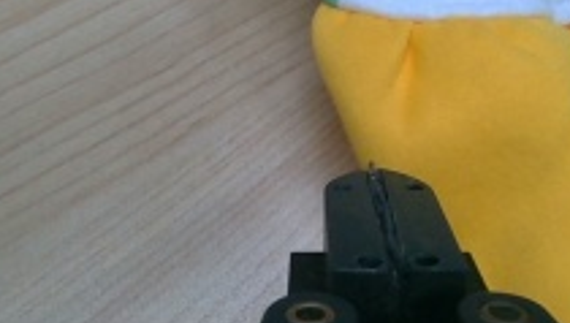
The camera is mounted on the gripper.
1. Work out how far the spot at (x=194, y=242) is from the camera's viewpoint. Report lengths in m. Digits only.
0.134
2. checking depth order, the spot at (x=500, y=299) or the yellow cloth seen at (x=555, y=107) nearer the camera?
spot at (x=500, y=299)
3. Can you tell how far the spot at (x=77, y=90) is from the camera, in m? Digits only.
0.152
